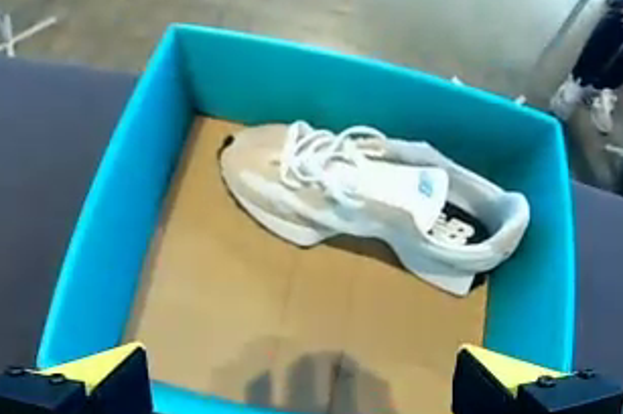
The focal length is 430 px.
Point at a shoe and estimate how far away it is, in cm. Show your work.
Location: (313, 185)
Edges: (221, 150), (518, 243)
Size in the image = sqrt((518 - 221)^2 + (243 - 150)^2) = 311 px
True size ≈ 27.5 cm
Depth = focal length * true size / size in the image = 430 * 27.5 / 311 = 38.0 cm
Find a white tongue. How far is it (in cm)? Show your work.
Location: (412, 189)
Edges: (355, 192), (445, 201)
Size in the image = sqrt((445 - 355)^2 + (201 - 192)^2) = 90 px
True size ≈ 7.6 cm
Depth = focal length * true size / size in the image = 430 * 7.6 / 90 = 36.3 cm
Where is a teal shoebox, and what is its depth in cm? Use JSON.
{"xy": [220, 74], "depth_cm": 39.3}
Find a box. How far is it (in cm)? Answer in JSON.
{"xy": [313, 398], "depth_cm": 36.2}
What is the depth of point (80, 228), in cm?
26.5
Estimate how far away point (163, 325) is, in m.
0.37
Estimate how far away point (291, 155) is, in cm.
36.4
